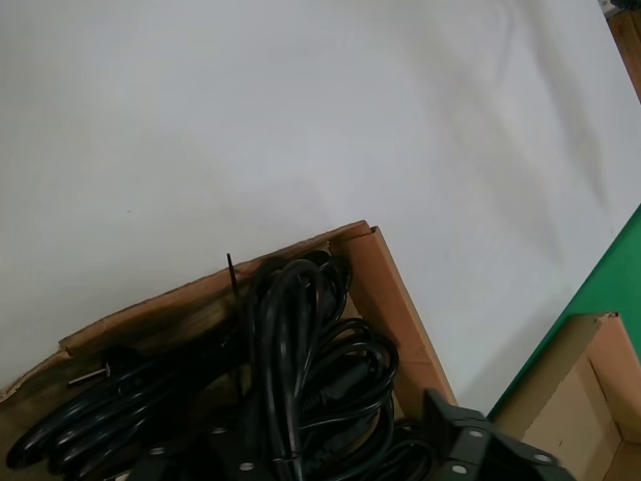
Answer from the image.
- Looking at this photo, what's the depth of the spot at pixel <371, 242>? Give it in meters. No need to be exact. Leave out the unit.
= 0.26
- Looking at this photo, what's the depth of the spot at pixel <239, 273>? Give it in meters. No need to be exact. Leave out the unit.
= 0.21
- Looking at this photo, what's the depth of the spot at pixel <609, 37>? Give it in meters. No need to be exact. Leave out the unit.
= 0.73
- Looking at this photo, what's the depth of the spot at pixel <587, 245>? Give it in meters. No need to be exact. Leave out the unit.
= 0.53
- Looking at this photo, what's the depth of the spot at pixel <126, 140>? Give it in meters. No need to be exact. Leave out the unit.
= 0.24
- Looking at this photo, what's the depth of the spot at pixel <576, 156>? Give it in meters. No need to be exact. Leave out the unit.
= 0.56
